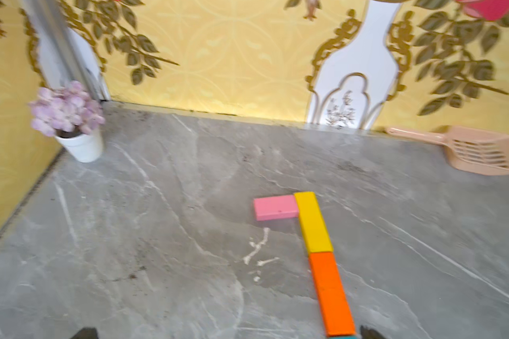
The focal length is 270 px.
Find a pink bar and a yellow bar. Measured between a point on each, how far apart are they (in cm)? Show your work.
Pink bar: pixel (272, 207), depth ≈ 38.2 cm
Yellow bar: pixel (311, 221), depth ≈ 36.8 cm
Difference in the image plane ≈ 5.5 cm
Depth difference = 38.2 − 36.8 = 1.4 cm
Total distance = √(difference in the image plane² + depth difference²) = √(5.5² + 1.4²) = 5.7 cm
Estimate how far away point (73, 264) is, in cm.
35.6
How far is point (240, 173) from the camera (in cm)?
44.2
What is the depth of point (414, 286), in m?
0.325
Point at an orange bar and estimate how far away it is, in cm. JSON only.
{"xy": [335, 310], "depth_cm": 29.9}
